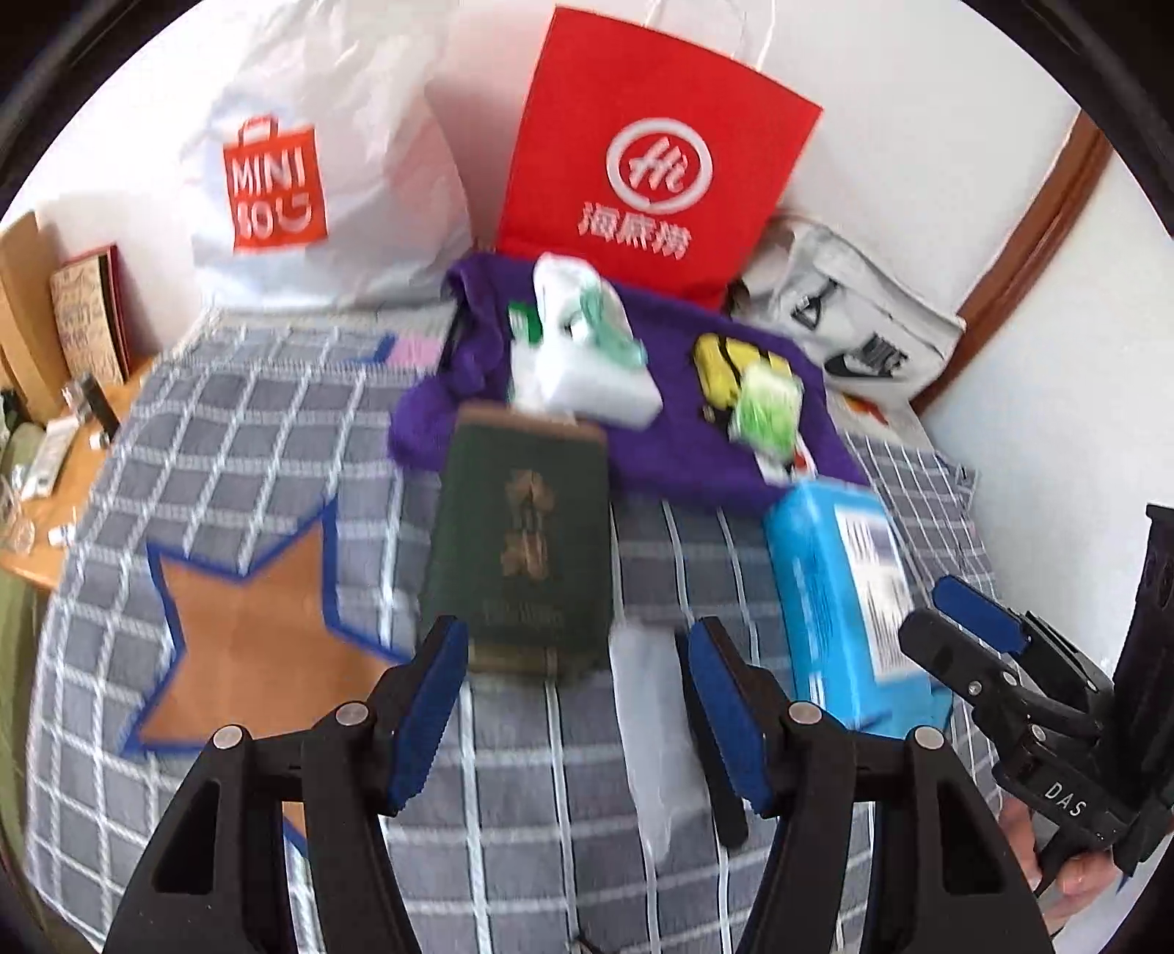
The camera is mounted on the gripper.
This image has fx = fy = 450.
distance from the white sponge block located at (595,382) to the red paper bag located at (646,169) - 19.5 centimeters
direct distance the white Miniso bag located at (294,184)–the dark green book located at (522,544) - 27.0 centimeters
farther of the white Miniso bag located at (294,184) and the yellow pouch - the yellow pouch
